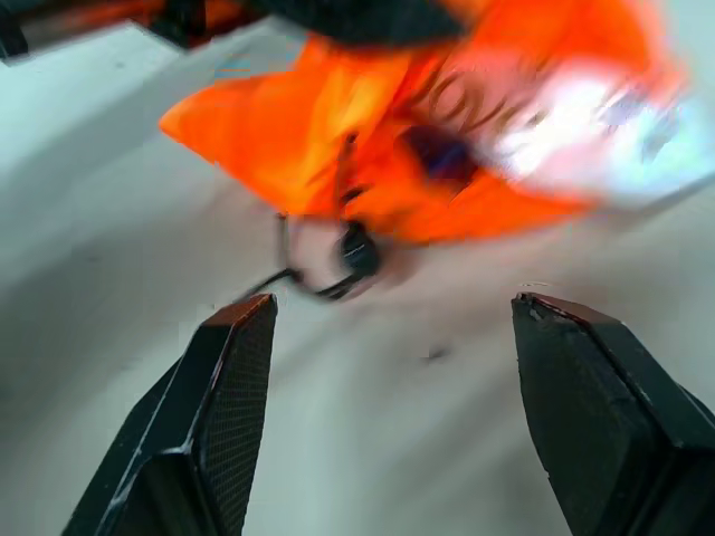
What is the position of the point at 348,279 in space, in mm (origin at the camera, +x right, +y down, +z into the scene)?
(-2, 4, 150)

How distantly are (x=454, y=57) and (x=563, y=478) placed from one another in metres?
0.100

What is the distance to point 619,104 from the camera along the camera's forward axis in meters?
0.128

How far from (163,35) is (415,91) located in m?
0.085

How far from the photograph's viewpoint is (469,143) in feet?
0.452

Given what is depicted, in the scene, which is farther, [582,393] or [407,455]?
[407,455]

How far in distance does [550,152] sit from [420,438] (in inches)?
3.75

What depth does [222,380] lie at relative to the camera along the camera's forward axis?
0.067 metres

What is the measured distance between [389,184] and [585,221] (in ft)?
0.231

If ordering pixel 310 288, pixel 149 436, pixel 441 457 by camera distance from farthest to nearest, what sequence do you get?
pixel 310 288 > pixel 441 457 > pixel 149 436

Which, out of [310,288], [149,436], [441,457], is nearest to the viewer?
[149,436]

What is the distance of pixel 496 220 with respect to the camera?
0.483ft

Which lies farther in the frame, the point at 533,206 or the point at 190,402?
the point at 533,206

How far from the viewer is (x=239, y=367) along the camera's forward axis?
75 millimetres

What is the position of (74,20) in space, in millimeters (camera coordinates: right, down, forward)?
(-74, -66, 116)

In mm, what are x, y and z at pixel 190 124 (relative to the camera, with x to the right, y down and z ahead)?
(-66, -58, 179)

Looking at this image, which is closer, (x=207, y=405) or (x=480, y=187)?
(x=207, y=405)

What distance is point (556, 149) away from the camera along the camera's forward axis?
0.137 metres

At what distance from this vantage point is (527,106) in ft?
0.428

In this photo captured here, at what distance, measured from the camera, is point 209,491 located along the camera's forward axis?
0.061 m

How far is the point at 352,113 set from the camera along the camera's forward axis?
4.94 inches

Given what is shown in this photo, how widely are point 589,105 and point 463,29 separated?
0.051 m

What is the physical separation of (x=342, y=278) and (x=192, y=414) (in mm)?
106
